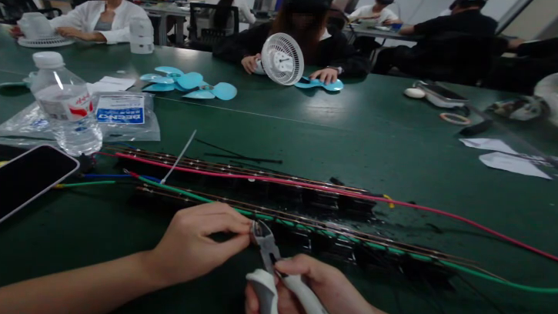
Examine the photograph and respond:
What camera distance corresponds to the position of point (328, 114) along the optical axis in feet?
2.38

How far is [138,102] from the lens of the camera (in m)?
0.51

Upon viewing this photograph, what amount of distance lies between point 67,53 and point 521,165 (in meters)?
1.60

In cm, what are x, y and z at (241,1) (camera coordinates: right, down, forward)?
(-31.9, -194.7, 204.0)

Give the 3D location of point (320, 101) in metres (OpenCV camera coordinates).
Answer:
(0.121, -0.233, 0.791)

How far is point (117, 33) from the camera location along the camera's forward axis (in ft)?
3.11

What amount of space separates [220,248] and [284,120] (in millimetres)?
461

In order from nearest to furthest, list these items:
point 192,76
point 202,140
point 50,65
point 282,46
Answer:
point 50,65, point 202,140, point 192,76, point 282,46

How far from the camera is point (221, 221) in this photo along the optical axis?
26.7 centimetres

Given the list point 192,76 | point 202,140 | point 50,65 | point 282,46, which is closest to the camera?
point 50,65

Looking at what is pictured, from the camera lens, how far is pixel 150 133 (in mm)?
455

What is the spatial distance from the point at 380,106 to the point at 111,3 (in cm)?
155.5

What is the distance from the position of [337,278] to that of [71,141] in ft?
1.49

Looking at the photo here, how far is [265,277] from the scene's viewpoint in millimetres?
259

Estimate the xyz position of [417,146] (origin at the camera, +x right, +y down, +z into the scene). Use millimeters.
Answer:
(304, -44, 677)

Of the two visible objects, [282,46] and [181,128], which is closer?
[181,128]

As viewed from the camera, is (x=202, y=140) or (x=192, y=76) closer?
(x=202, y=140)

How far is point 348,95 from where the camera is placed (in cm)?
88.2

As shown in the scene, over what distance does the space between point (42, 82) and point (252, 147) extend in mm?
385

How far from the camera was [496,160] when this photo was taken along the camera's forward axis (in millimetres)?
700

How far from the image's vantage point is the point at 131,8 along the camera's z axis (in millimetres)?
1048

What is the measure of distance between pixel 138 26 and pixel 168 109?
2.001 ft
